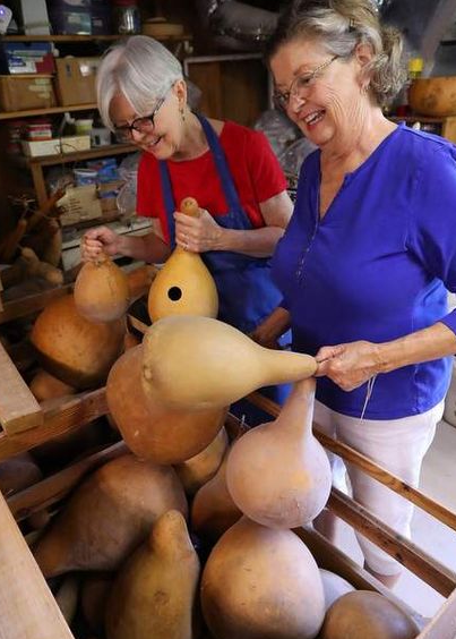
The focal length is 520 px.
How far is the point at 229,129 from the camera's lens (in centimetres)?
124

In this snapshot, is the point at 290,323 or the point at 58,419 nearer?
the point at 58,419

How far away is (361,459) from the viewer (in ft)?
2.72

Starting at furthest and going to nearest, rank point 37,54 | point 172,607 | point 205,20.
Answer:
point 205,20, point 37,54, point 172,607

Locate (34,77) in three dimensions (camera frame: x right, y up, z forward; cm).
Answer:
(-84, 105, 234)

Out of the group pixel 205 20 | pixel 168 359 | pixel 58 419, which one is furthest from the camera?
pixel 205 20

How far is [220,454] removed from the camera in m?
1.04

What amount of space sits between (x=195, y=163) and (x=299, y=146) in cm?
192

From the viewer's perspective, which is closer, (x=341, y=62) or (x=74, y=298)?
(x=341, y=62)

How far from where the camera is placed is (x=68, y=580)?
89 centimetres

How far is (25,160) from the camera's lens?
2.44m

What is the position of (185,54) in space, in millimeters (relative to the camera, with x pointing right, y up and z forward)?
(-226, 1394, 2814)

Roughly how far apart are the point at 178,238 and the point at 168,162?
33 centimetres

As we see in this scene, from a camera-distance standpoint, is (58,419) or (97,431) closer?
(58,419)

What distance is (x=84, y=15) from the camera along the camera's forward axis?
2.45 metres

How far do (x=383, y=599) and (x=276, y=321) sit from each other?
1.88 ft

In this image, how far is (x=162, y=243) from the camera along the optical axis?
1.41 metres

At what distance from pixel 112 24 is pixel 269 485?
263 centimetres

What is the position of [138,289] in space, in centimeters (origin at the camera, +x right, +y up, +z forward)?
(-24, 8, 140)

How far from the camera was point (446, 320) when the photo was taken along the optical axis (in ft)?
2.72

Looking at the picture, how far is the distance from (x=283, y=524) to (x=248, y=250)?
2.13 ft

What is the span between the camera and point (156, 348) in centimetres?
64

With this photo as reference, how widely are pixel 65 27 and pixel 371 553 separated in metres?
2.46
